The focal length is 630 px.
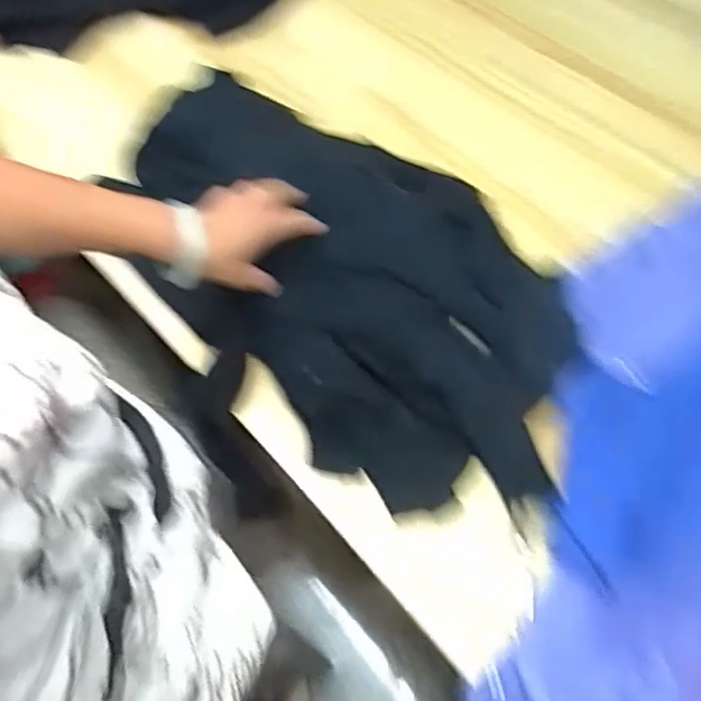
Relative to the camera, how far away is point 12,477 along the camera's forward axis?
23.3 cm

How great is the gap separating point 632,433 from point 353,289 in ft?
0.957

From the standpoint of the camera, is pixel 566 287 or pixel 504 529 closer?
pixel 504 529

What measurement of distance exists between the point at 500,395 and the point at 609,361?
0.355 ft

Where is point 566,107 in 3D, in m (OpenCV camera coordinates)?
(0.297, -0.337, 0.846)

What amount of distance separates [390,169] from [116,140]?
372mm

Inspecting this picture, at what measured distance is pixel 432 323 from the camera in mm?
615

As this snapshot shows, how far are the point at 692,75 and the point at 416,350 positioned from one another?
26.99 inches

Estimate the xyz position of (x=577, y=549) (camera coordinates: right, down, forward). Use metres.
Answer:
(0.200, 0.173, 0.590)

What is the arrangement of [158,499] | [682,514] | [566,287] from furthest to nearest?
[566,287], [682,514], [158,499]

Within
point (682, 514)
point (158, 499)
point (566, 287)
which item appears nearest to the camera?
point (158, 499)

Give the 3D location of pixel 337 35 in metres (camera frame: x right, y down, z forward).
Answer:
(-0.020, -0.474, 0.894)

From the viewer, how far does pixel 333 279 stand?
1.985 feet

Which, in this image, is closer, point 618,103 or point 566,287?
point 566,287

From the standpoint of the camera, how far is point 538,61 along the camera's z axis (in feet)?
2.887

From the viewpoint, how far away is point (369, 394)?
61.2cm

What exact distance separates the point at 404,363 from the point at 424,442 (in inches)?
3.02

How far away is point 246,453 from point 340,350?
15.6cm

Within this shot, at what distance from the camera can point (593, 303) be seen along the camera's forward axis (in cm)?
68.2

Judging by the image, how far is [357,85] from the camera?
0.871m

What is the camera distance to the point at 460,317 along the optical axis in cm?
62.5

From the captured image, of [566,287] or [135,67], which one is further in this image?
[135,67]

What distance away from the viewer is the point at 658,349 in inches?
24.49
